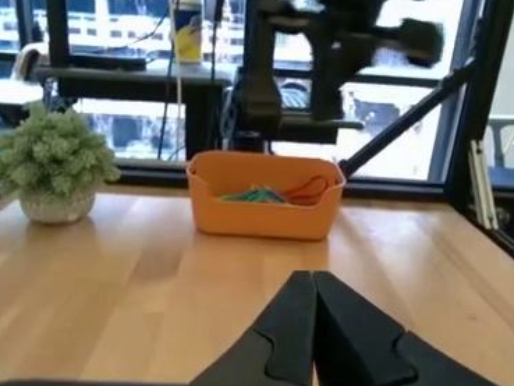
The true width of the shallow rectangular orange bin is 18.7 cm.
Comparing how far the shallow rectangular orange bin and the little plant are from the camera, the nearer is the little plant.
